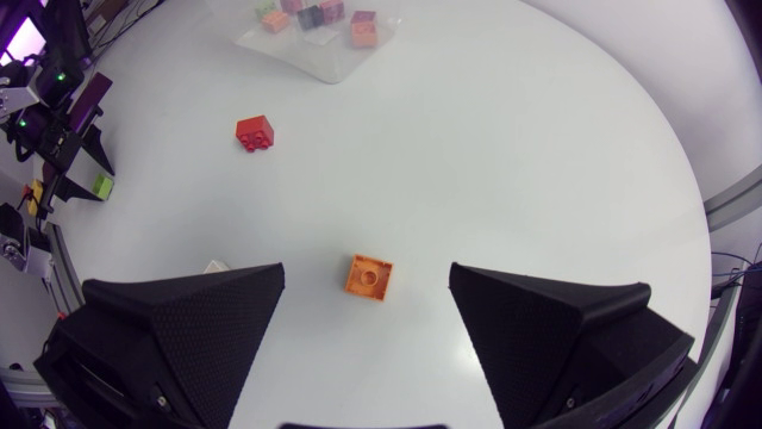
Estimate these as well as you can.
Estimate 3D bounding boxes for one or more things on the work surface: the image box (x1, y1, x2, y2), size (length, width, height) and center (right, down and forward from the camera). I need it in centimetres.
- orange toy block: [345, 255, 393, 301], [3.3, 3.2, 2.0], [-0.9, 5.2, 21.8] cm
- red toy block: [236, 116, 274, 153], [3.3, 2.4, 3.2], [-12.7, -7.9, 25.0] cm

